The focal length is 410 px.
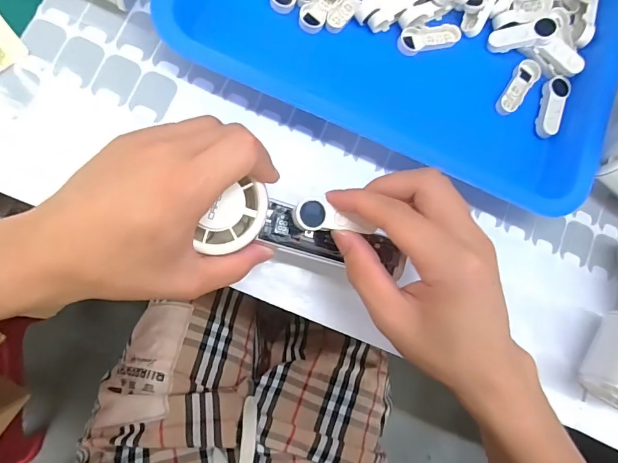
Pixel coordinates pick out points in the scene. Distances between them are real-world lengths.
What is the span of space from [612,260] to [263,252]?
280 mm

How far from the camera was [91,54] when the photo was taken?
0.28 meters

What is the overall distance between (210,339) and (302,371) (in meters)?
0.11

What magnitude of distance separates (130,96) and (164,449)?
1.078 ft

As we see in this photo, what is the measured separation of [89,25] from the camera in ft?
0.93

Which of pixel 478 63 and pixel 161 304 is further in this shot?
pixel 161 304

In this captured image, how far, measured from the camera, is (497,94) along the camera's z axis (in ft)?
1.10

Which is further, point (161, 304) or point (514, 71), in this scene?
point (161, 304)

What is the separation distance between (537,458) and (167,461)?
1.090 feet

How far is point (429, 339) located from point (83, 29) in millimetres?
297

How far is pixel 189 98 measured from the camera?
0.29 meters

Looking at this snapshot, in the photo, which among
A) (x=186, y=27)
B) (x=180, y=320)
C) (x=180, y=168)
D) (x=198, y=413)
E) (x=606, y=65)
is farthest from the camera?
(x=180, y=320)

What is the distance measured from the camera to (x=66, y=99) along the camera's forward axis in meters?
0.28

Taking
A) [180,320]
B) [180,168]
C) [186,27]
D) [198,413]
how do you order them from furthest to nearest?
[180,320] → [198,413] → [186,27] → [180,168]

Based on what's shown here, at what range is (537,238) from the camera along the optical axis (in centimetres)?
32.7

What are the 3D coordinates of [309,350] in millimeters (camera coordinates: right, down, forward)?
(1, 140, 487)

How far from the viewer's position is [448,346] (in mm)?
206

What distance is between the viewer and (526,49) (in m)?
0.34

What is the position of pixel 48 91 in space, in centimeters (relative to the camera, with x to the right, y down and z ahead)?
(-17.2, -9.3, 27.4)

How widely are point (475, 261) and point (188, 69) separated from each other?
0.748 ft

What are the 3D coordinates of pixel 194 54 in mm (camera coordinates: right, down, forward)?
(-77, -119, 279)

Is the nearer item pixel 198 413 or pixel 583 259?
pixel 583 259

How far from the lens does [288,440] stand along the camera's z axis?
0.43 metres
